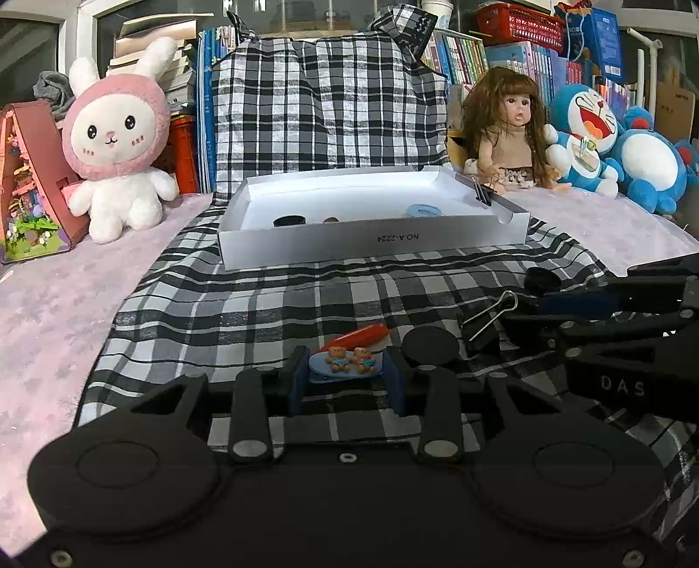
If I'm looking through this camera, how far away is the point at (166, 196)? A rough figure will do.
17 inches.
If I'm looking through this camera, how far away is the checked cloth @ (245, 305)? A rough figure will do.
9 inches.
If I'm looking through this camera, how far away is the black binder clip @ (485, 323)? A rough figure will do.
7 inches.
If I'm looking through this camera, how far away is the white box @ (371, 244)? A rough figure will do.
11 inches.
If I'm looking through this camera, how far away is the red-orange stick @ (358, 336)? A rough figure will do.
7 inches.
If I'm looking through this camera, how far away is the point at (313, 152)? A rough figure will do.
19 inches.
